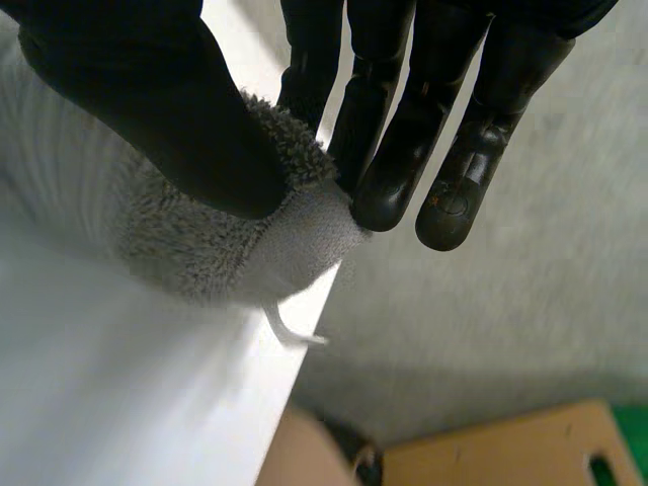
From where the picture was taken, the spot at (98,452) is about 186 mm away.
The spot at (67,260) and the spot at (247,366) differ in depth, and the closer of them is the spot at (67,260).
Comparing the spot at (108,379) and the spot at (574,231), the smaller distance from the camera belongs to the spot at (108,379).
